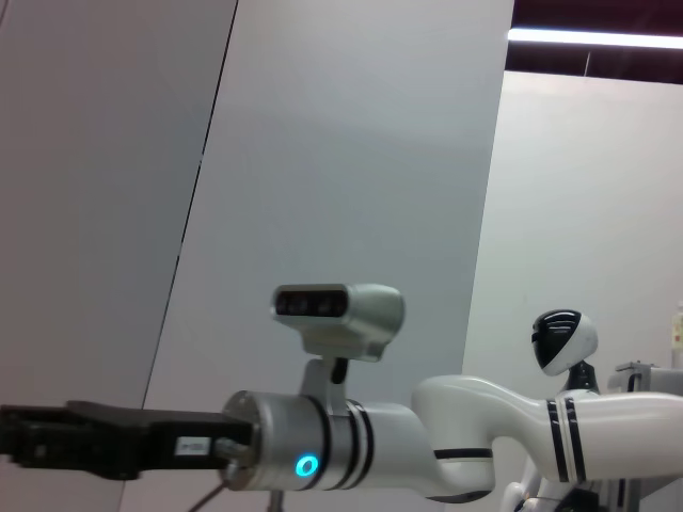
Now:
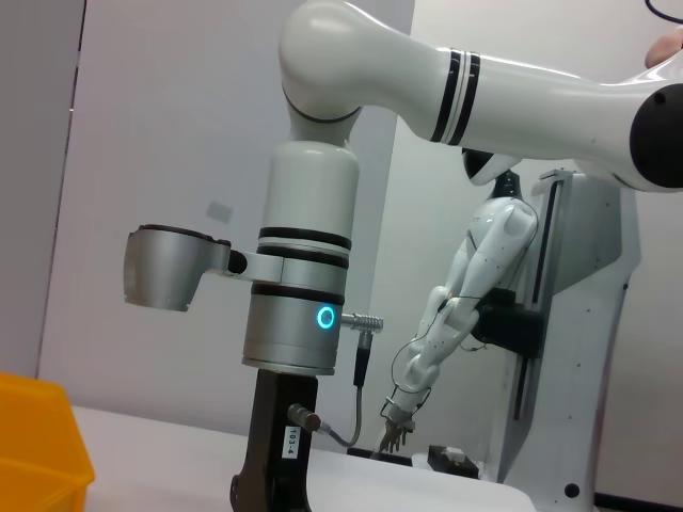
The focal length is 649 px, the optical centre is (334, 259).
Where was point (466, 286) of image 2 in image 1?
[543, 489]
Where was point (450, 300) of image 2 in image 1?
[528, 501]
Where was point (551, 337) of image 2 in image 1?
out of view
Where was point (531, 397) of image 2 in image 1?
out of view
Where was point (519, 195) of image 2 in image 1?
[595, 388]
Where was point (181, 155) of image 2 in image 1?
[261, 353]
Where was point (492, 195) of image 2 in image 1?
[567, 387]
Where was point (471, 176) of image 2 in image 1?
[543, 366]
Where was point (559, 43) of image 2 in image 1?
[624, 235]
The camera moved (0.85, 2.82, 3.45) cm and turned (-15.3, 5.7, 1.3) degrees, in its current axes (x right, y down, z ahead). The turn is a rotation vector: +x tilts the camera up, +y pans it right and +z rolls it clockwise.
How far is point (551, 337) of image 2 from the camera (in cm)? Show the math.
In image 1: out of view, so can't triangulate
Depth ~ 205.3 cm
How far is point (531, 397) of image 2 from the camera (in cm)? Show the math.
In image 1: out of view, so can't triangulate
Depth ~ 209.6 cm
